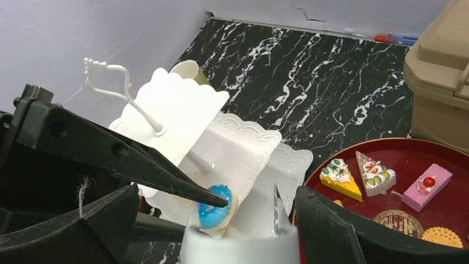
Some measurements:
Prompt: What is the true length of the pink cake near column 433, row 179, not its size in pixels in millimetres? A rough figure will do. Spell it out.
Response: seventy-one millimetres

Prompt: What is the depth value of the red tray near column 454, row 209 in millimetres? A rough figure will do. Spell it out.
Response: four hundred millimetres

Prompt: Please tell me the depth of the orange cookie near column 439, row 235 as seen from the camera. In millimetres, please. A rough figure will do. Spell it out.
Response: three hundred eighty-three millimetres

